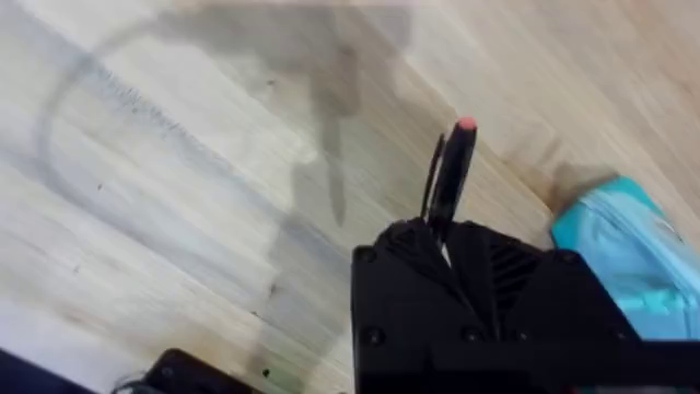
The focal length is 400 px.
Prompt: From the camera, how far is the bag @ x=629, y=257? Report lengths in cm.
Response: About 29.9 centimetres from the camera.

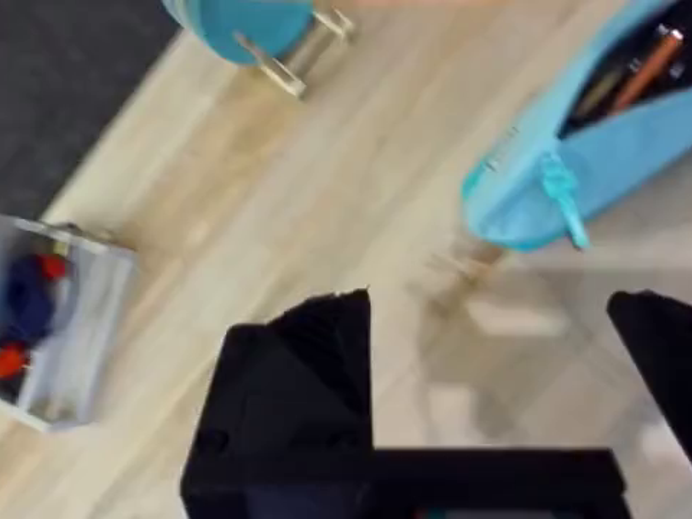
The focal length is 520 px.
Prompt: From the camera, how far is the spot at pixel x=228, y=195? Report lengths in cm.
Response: About 50.8 centimetres from the camera.

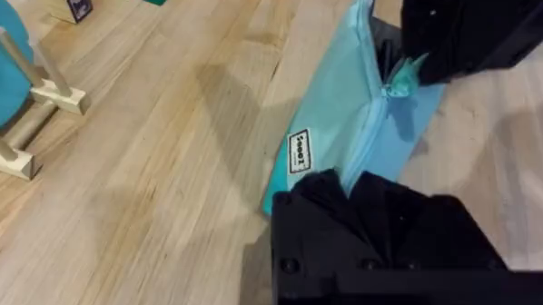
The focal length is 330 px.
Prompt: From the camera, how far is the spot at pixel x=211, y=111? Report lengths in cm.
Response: About 30.4 centimetres from the camera.

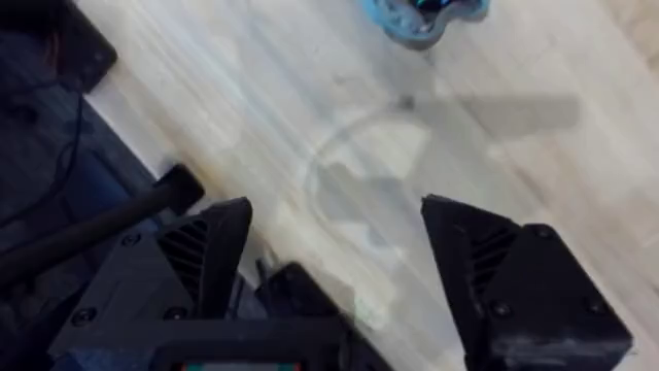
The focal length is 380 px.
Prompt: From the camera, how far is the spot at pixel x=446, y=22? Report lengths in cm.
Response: About 32.4 centimetres from the camera.

